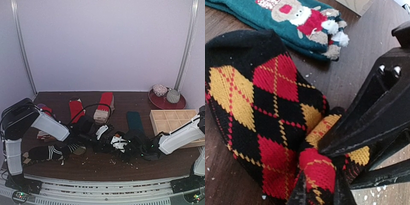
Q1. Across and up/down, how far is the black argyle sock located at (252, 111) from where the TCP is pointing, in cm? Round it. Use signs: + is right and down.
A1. -4, -3

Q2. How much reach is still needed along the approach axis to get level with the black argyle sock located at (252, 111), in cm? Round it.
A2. 2

